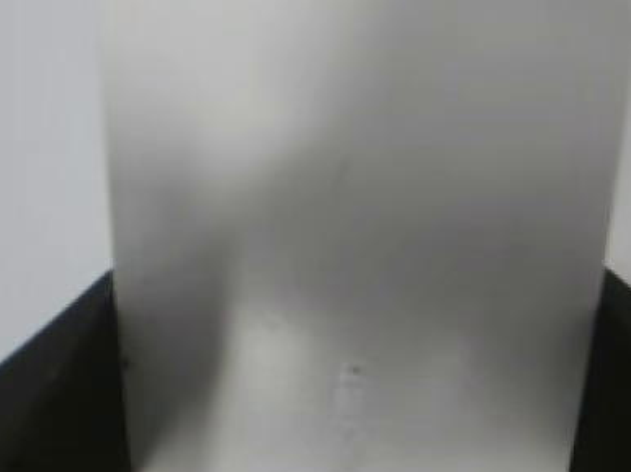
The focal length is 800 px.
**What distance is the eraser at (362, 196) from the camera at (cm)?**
9.6

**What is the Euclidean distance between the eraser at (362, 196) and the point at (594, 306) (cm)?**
3.4

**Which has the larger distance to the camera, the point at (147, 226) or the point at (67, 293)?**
point at (67, 293)

